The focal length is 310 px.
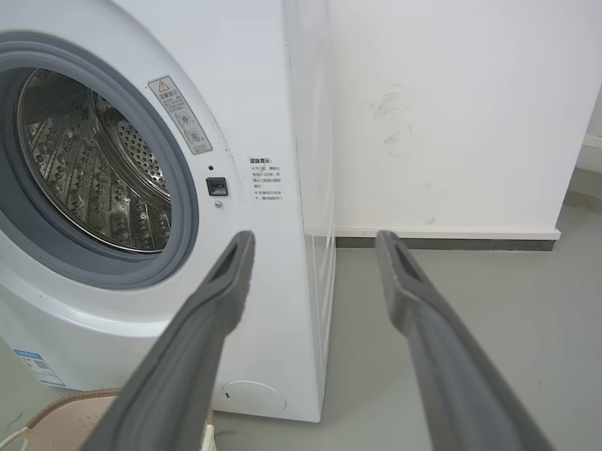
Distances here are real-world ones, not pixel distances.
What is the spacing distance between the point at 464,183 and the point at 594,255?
1.569 ft

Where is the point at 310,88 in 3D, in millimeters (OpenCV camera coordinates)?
(11, -169, 374)

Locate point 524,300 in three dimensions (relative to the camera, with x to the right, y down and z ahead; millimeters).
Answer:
(587, 199, 783)

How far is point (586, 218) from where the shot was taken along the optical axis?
3.520 ft

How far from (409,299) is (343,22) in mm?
847

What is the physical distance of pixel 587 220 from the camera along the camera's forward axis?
1.065m

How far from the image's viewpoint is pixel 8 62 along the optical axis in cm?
31.9

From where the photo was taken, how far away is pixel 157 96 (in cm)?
31.3

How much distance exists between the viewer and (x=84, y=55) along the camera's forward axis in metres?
0.302

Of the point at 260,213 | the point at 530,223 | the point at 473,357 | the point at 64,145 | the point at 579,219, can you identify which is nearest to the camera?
the point at 473,357

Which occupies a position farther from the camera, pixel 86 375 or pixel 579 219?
pixel 579 219

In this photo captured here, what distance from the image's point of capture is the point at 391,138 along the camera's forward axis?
0.864 meters

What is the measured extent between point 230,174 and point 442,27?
704 millimetres

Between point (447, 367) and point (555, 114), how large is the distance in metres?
0.997

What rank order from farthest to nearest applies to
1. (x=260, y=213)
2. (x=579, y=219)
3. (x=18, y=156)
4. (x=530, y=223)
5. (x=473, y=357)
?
(x=579, y=219) → (x=530, y=223) → (x=18, y=156) → (x=260, y=213) → (x=473, y=357)

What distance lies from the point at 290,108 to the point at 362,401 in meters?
0.578

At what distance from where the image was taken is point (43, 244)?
0.471 m

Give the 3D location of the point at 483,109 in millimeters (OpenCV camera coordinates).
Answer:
(481, -308, 789)

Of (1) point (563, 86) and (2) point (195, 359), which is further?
(1) point (563, 86)

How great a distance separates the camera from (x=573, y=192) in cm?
112.4

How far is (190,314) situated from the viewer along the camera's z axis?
7.8cm

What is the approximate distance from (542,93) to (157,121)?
906mm

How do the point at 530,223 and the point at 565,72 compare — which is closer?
the point at 565,72
